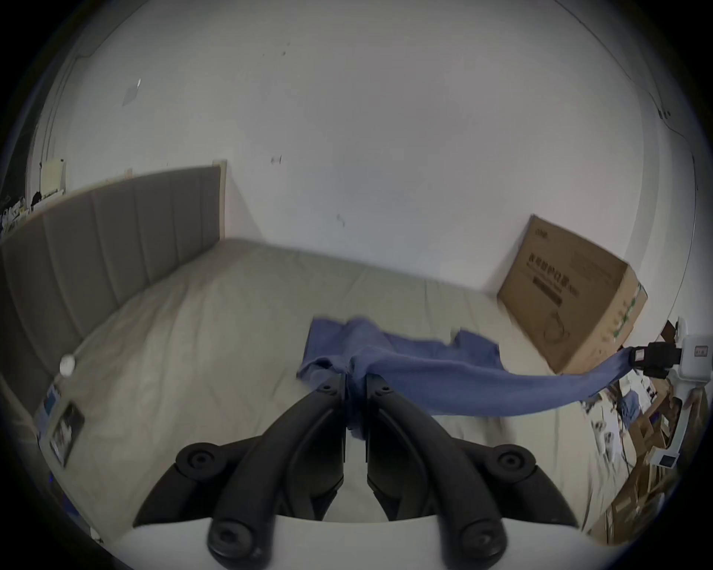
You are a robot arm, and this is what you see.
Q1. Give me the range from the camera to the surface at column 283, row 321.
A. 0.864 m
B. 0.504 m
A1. B.

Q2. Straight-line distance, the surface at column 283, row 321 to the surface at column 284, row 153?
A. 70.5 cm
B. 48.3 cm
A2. A.

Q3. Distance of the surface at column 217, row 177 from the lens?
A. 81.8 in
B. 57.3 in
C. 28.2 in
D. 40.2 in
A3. C.

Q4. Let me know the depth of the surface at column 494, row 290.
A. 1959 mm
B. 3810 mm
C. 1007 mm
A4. C.

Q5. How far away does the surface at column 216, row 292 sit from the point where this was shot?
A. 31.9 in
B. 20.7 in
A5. B.

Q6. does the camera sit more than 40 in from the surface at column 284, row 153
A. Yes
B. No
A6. B.

